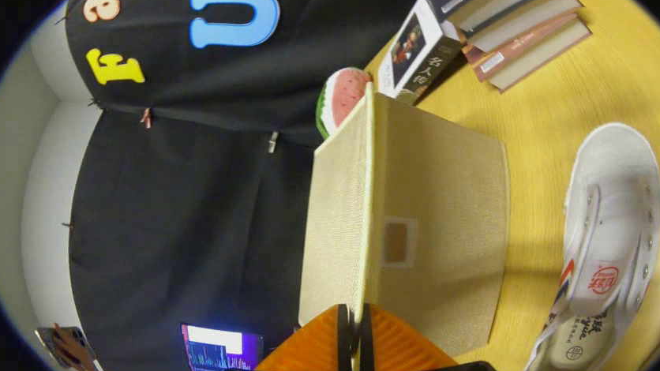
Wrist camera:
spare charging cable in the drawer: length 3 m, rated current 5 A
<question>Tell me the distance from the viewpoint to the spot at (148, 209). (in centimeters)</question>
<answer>~103.2 centimetres</answer>
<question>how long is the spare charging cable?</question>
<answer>3 m</answer>
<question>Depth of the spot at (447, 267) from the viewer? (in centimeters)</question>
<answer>~17.2 centimetres</answer>
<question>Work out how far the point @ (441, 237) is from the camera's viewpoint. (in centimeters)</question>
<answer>~17.3 centimetres</answer>
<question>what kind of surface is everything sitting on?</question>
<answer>yellowish wood-look tabletop</answer>
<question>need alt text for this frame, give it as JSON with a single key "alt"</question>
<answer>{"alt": "Sideways wrist-camera view of orange gripper fingers at a beige fabric box, with a white shoe and books on a table and a black curtain behind"}</answer>
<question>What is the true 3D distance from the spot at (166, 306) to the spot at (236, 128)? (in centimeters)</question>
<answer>~106.6 centimetres</answer>
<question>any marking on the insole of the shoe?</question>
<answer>Yes, there's a red printed logo and some dark lettering on the insole.</answer>
